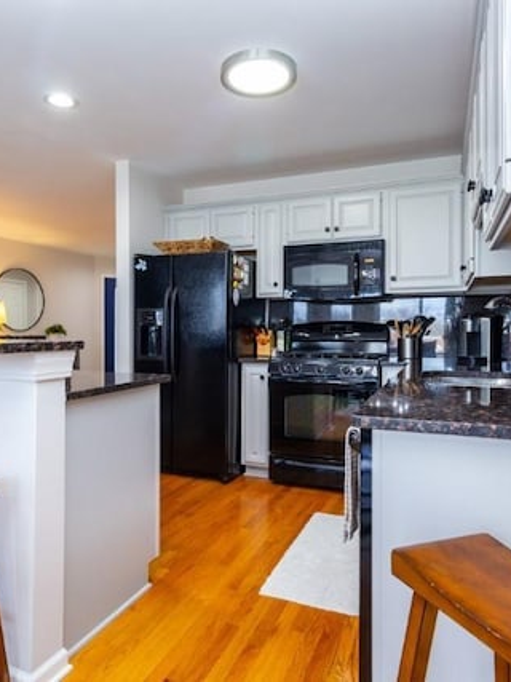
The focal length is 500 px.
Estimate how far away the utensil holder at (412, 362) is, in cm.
326.0
